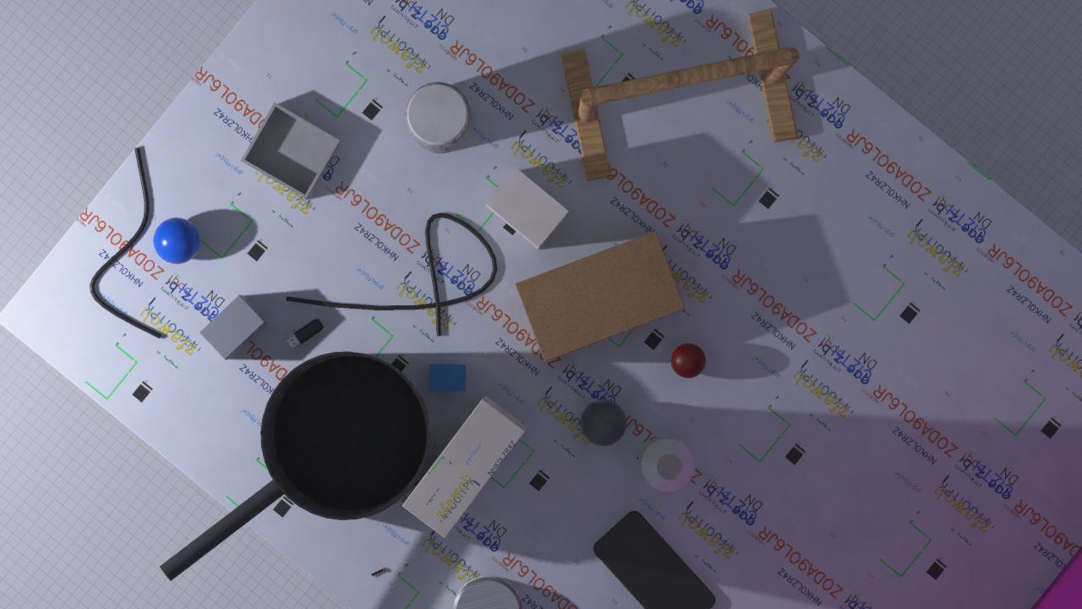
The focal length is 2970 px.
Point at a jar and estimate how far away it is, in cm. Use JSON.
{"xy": [439, 117], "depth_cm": 351.3}
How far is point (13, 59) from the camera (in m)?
4.38
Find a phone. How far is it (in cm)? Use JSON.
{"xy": [651, 567], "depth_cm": 362.2}
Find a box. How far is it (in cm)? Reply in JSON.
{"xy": [465, 466], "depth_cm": 341.4}
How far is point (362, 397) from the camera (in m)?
3.63
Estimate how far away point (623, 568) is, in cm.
362.2
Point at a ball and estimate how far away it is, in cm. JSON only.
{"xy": [603, 422], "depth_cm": 357.6}
